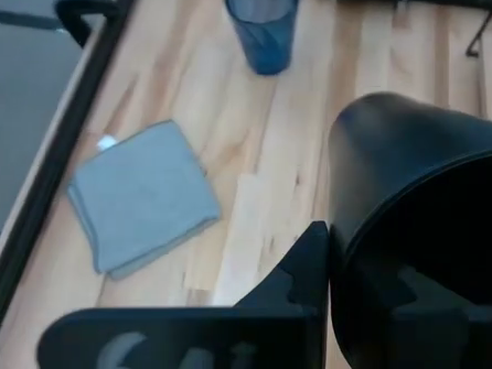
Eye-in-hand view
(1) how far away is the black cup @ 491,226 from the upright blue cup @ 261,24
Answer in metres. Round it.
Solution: ~0.36m
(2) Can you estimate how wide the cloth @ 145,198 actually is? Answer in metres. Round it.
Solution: ~0.16m
